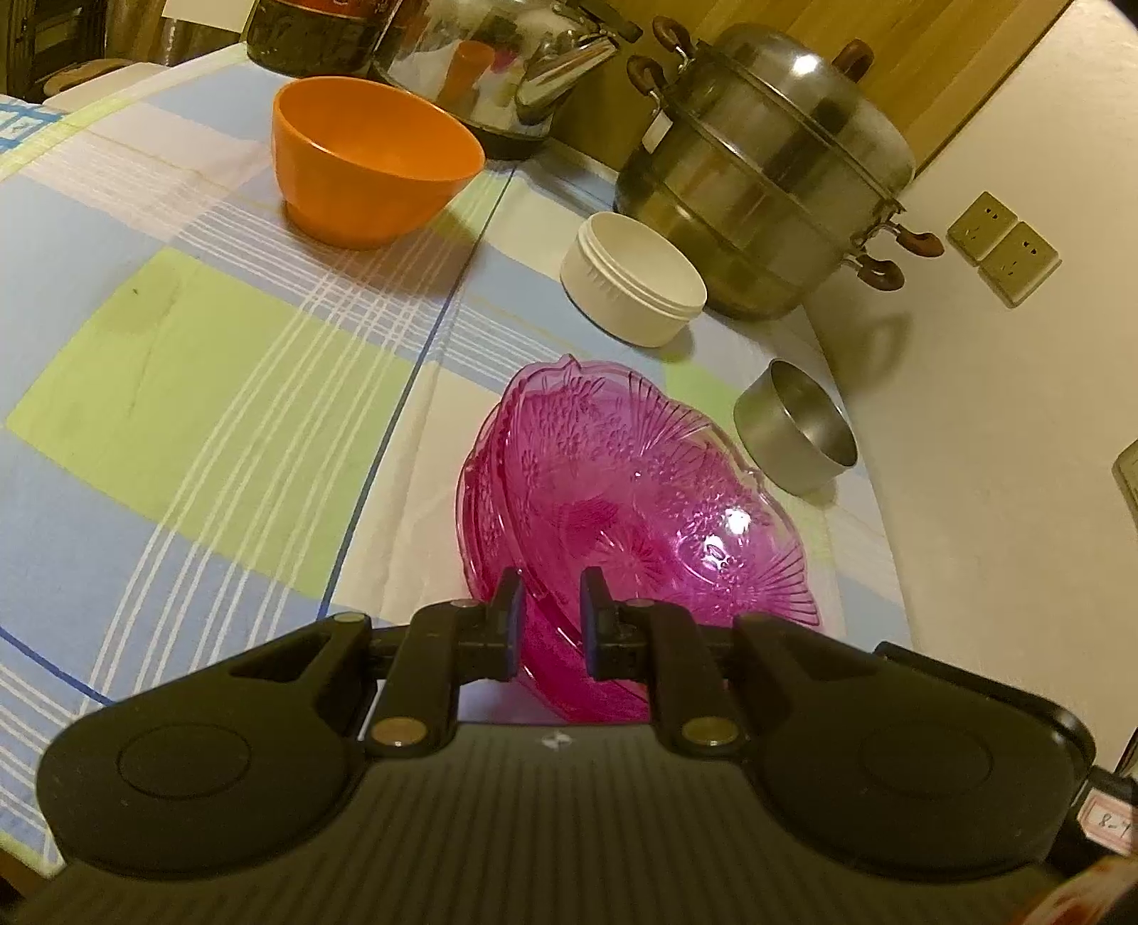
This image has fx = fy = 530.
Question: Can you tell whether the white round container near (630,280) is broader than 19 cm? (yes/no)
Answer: No

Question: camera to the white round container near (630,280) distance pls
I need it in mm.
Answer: 360 mm

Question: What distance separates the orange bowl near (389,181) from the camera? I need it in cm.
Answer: 25.2 cm

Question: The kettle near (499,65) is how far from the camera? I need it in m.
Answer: 0.405 m

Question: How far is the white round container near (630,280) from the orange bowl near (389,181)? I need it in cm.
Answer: 18.0 cm

